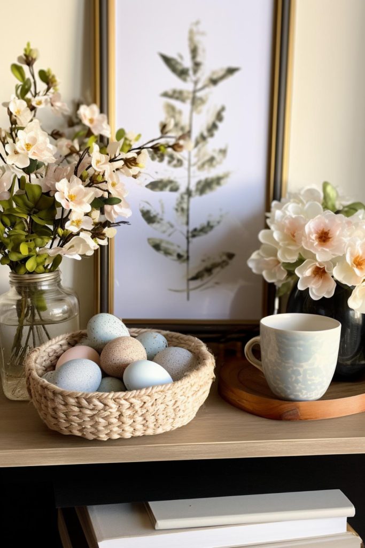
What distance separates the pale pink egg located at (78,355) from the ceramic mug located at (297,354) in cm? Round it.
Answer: Around 26 centimeters
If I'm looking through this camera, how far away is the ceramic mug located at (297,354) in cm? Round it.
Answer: Around 94 centimeters
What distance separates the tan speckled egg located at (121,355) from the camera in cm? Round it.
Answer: Around 94 centimeters
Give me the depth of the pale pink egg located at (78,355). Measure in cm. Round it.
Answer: Around 96 centimeters
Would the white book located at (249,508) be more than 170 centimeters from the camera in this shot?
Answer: Nope
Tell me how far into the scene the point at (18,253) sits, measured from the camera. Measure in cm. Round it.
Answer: Around 98 centimeters
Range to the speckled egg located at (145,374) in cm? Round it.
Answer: Around 89 centimeters
